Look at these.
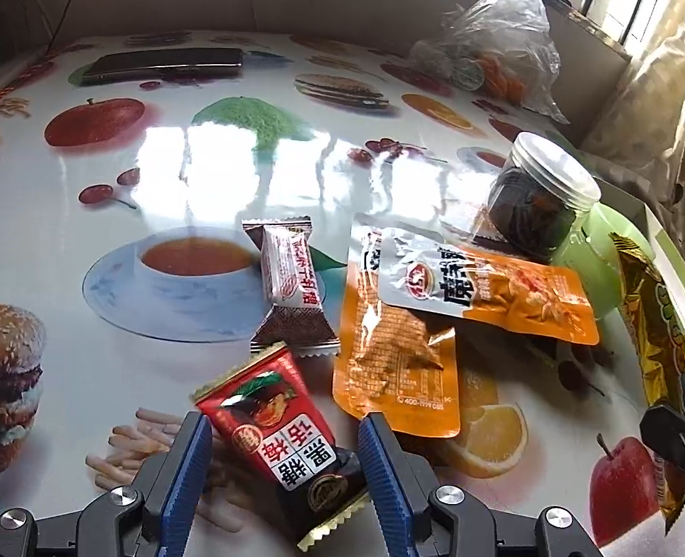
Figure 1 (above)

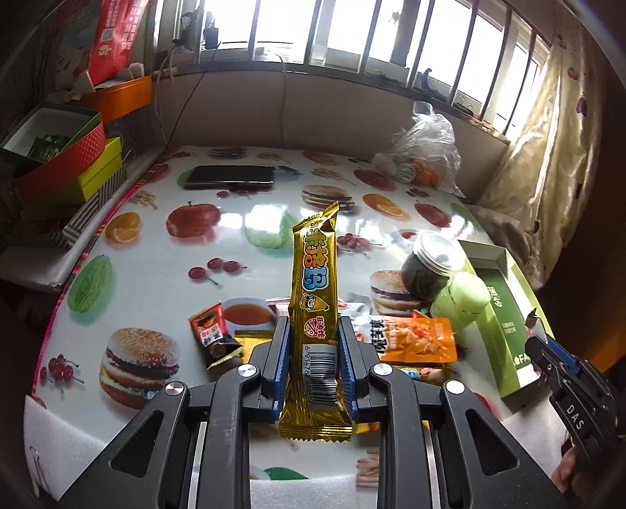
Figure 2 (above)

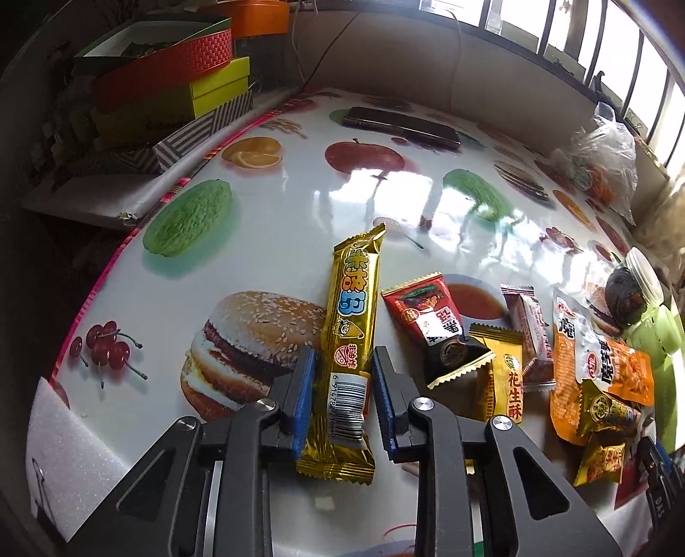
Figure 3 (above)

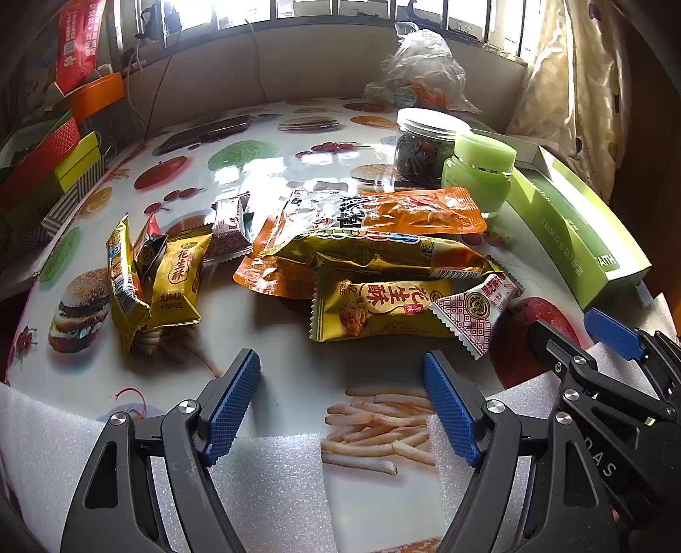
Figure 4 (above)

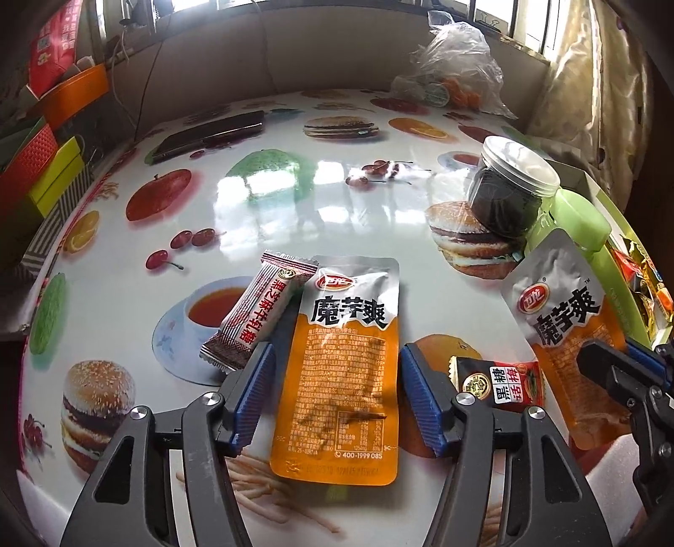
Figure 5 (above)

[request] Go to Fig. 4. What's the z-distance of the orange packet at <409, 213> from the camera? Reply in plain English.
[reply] The camera is 15.6 cm from the orange packet at <409, 213>.
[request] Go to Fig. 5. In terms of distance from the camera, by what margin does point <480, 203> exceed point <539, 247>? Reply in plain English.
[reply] 8.0 cm farther.
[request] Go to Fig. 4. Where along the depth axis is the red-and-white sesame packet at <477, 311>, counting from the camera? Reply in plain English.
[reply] About 11.3 cm.
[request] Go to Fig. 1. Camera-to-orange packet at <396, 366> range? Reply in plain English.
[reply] 15.0 cm or so.
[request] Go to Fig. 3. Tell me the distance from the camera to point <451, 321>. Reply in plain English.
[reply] The depth is 12.6 cm.
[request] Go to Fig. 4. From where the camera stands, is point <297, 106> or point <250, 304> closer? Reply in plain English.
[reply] Point <250, 304>, I think.
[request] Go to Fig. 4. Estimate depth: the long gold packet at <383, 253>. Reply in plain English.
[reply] I'd estimate 13.1 cm.
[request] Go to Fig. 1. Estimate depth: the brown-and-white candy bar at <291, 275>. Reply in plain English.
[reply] The depth is 15.1 cm.
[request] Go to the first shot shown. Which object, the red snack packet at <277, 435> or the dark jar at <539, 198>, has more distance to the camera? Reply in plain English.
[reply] It would be the dark jar.
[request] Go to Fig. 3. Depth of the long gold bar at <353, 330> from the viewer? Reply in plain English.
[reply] The camera is 11.6 cm from the long gold bar at <353, 330>.
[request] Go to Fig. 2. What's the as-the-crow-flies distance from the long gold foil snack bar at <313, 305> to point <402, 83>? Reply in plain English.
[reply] Approximately 68.0 cm.
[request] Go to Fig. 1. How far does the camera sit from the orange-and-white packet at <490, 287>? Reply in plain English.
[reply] Depth: 18.0 cm.
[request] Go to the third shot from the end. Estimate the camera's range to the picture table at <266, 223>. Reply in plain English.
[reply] Somewhere near 18.1 cm.
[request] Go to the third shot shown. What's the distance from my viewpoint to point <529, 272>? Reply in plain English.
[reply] About 17.7 cm.
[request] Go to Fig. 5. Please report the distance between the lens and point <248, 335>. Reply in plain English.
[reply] Roughly 11.4 cm.
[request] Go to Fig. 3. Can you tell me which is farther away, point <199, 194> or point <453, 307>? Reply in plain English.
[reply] Point <199, 194> is further away.
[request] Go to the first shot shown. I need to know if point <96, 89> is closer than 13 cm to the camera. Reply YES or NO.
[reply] NO.
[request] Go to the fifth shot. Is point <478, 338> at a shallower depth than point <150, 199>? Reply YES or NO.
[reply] YES.
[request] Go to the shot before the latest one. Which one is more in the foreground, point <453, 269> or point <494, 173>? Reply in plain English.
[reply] I'd say point <453, 269>.
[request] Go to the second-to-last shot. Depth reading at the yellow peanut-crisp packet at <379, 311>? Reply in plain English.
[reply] Somewhere near 11.7 cm.
